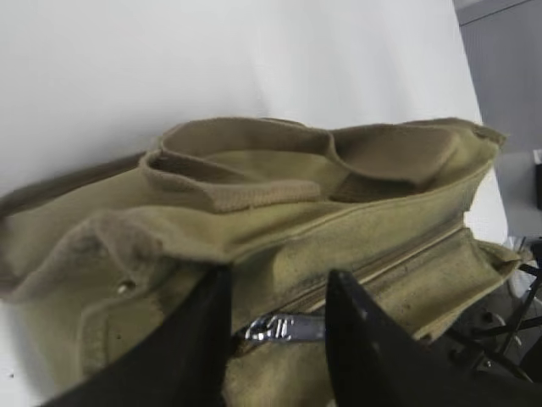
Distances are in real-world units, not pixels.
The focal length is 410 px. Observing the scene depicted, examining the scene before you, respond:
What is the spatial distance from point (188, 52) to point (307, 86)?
0.329 feet

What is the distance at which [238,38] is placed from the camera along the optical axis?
260 millimetres

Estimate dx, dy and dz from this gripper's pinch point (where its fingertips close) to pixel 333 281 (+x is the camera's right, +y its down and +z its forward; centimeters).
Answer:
(1.4, -0.9, -1.0)

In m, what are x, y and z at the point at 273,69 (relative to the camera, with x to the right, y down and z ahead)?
(0.000, -0.082, 0.281)

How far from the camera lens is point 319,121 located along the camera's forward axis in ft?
1.021

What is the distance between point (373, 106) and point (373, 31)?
63 millimetres

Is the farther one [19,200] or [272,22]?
[272,22]

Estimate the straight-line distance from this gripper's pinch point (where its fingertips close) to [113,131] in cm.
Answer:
13.4

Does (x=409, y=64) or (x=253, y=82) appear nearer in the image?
(x=253, y=82)

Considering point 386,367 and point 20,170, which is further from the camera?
point 20,170

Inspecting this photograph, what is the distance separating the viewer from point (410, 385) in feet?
0.217

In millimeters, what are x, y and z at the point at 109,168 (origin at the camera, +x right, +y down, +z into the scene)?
(-79, -11, 202)

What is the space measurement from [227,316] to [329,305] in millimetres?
28

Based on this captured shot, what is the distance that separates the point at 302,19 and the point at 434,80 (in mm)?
193

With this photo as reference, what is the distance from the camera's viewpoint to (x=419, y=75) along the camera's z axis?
0.409m

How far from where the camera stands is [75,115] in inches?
7.69

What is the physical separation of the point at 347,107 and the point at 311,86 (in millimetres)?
44

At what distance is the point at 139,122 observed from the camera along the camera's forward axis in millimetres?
215

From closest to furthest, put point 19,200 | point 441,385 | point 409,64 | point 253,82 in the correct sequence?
point 441,385
point 19,200
point 253,82
point 409,64

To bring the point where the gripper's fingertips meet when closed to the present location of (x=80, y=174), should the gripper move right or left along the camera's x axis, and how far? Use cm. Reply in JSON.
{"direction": "left", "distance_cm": 9.2}

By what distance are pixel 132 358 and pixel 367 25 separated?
0.341m

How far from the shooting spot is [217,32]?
0.249 meters

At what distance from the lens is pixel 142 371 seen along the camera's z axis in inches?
2.76

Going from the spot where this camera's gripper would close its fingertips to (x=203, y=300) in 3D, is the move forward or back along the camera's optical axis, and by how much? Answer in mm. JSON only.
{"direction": "back", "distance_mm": 24}

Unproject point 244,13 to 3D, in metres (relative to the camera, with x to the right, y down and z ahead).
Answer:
(-0.018, -0.112, 0.263)

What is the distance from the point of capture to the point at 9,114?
0.178 meters

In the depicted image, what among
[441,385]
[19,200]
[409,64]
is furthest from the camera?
[409,64]
